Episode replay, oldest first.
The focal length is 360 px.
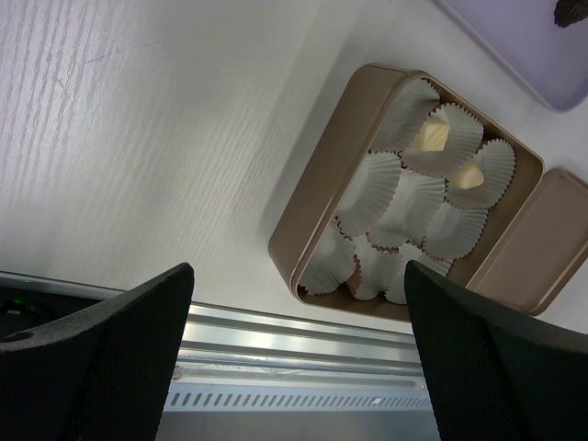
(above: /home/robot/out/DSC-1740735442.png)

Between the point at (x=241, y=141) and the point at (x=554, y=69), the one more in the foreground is the point at (x=241, y=141).
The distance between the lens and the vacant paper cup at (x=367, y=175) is 305 millimetres.
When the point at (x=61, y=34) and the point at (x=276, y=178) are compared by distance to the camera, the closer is the point at (x=61, y=34).
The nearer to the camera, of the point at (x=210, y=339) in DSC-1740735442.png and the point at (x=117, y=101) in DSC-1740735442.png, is the point at (x=117, y=101) in DSC-1740735442.png.
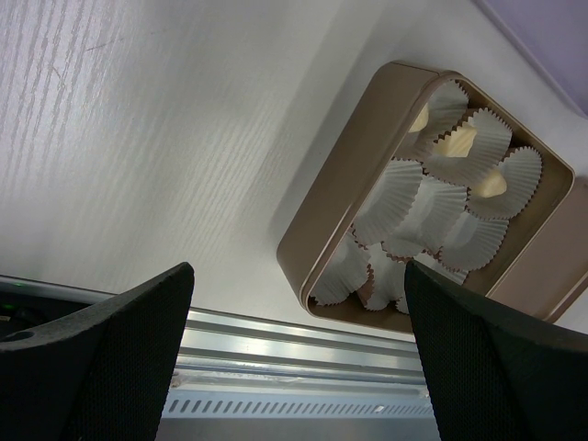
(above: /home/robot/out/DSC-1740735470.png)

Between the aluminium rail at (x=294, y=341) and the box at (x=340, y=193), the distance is 179 millimetres.
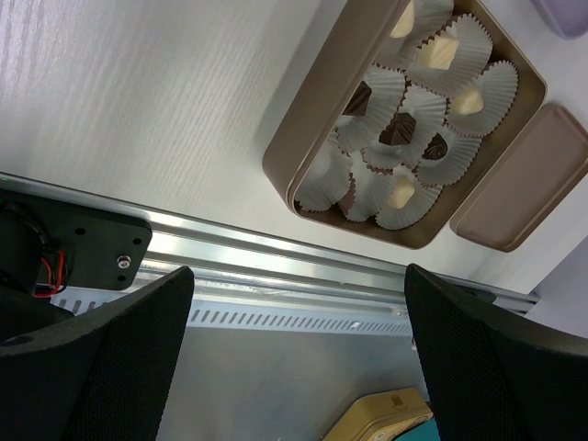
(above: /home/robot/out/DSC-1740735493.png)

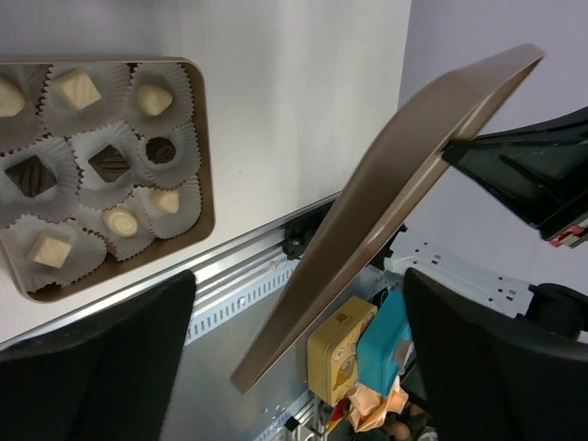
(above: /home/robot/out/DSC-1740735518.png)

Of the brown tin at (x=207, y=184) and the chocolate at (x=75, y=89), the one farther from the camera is the brown tin.
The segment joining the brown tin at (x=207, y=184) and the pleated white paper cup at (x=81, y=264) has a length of 143 millimetres.
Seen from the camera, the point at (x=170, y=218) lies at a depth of 399 millimetres.
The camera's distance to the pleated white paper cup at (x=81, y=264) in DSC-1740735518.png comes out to 337 millimetres.
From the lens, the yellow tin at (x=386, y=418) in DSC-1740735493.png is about 661 millimetres away.
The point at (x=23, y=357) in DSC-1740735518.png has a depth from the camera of 58 millimetres.
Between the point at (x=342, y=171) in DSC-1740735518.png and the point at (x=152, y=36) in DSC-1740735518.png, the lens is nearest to the point at (x=152, y=36) in DSC-1740735518.png.
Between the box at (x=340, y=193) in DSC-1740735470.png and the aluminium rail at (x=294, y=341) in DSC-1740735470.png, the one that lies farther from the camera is the aluminium rail.
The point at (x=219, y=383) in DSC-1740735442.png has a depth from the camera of 361 millimetres.
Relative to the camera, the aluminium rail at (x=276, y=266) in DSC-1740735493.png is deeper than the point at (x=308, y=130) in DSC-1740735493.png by 128 millimetres.
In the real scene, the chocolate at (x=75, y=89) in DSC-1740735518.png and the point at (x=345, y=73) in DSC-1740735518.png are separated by 409 millimetres, point to point.
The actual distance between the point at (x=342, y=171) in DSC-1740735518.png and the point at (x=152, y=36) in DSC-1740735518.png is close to 401 millimetres.
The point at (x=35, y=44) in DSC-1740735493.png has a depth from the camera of 196 millimetres.
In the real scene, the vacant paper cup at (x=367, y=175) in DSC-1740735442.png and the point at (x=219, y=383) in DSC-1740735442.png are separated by 252 millimetres, point to point.
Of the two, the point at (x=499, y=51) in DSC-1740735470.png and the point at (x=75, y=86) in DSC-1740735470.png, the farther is the point at (x=499, y=51) in DSC-1740735470.png.
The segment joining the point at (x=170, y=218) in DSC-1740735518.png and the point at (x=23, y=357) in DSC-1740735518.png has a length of 356 millimetres.
